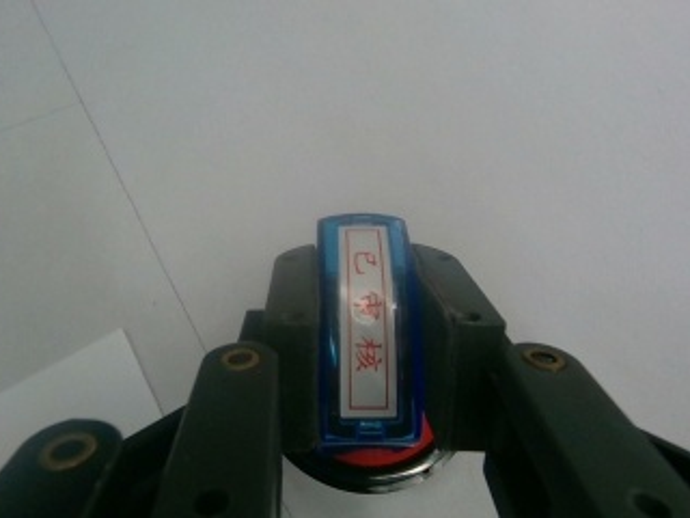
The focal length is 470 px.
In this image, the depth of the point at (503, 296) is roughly 17.3 cm.
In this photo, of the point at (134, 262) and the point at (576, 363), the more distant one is the point at (134, 262).
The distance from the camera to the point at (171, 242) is 16.5 cm.
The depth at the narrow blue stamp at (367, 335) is 8.8 cm.
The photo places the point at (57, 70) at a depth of 18.8 cm.
